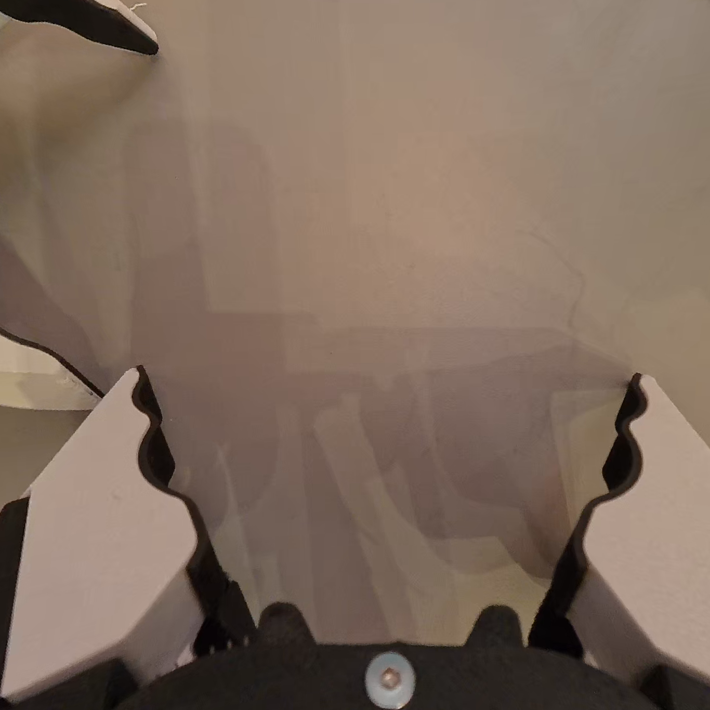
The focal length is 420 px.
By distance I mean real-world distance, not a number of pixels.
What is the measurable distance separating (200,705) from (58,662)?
23 mm

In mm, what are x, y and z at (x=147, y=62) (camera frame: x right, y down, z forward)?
(-78, -110, 178)

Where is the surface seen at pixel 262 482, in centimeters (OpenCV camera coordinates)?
(-2.9, 4.2, 13.4)

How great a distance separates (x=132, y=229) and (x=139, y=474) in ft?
0.354

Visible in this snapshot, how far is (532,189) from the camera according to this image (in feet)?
0.503

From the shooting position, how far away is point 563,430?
131mm

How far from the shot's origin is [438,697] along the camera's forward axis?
0.144ft

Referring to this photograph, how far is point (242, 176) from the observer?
0.535 ft

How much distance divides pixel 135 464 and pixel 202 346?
6.6 cm

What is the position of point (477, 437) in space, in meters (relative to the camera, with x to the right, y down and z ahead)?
(0.041, 0.028, 0.133)

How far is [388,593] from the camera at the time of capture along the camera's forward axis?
0.122 m

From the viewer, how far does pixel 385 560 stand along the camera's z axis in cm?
12.5

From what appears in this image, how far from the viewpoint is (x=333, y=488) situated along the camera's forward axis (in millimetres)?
132

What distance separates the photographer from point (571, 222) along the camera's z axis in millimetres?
149

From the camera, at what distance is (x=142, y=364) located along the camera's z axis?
133mm
